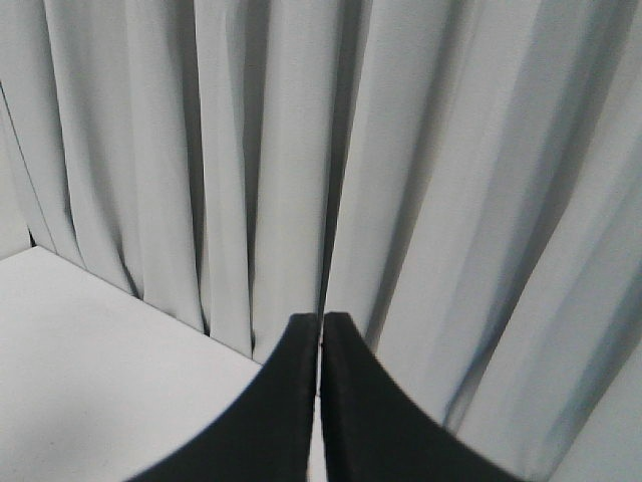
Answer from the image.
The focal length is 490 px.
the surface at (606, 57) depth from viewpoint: 41.6cm
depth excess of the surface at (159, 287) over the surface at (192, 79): 23.2cm
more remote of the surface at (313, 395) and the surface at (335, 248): the surface at (335, 248)
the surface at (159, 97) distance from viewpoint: 62.6cm
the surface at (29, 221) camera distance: 98.1cm
